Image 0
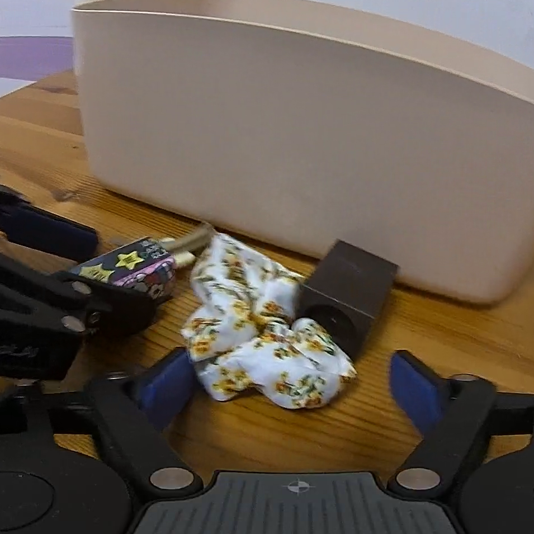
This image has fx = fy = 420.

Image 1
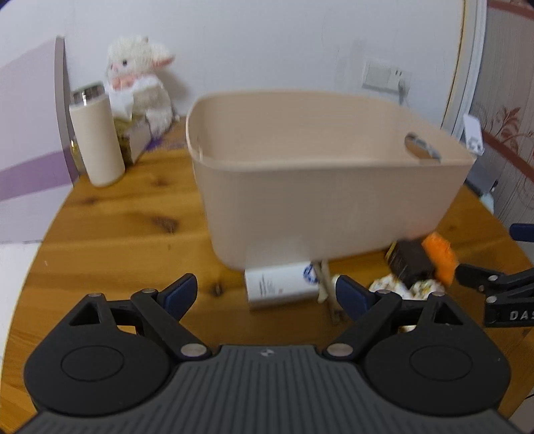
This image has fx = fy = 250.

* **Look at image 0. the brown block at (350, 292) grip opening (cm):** 3.3
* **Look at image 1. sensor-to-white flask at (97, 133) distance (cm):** 27.8
